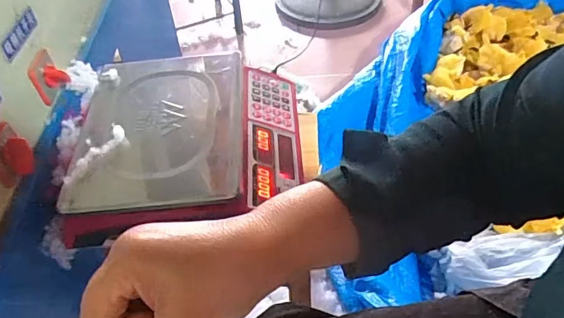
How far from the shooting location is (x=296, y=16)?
1.770 meters

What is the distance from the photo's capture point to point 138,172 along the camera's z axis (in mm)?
587

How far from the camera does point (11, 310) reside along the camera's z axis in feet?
1.741

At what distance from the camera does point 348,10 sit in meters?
1.788

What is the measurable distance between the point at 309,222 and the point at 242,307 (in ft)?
0.199

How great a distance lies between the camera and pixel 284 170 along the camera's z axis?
2.144 ft

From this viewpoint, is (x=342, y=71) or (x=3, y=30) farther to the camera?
(x=342, y=71)

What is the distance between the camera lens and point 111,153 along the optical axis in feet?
2.012

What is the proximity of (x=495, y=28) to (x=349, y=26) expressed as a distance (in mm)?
513

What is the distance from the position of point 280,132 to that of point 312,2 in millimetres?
1248

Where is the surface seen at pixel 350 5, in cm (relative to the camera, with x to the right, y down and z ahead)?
(26.8, -59.9, 180.3)

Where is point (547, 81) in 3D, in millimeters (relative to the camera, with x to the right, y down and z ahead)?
(157, -45, 273)

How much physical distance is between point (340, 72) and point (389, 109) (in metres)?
0.464

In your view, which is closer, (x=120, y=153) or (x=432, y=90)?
(x=120, y=153)

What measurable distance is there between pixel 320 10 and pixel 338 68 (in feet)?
1.032

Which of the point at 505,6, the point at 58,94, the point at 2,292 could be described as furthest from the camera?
the point at 505,6

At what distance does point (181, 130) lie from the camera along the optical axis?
634 millimetres

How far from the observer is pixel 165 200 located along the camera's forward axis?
0.562 metres

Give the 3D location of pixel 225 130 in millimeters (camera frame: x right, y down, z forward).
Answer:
(-80, -40, 654)

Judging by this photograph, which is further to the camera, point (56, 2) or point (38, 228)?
point (56, 2)

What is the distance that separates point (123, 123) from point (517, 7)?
1.458 meters

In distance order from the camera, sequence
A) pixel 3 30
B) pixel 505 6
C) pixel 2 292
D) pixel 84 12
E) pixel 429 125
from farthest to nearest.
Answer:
pixel 505 6, pixel 84 12, pixel 3 30, pixel 2 292, pixel 429 125

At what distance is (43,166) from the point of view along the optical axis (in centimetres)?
60.7
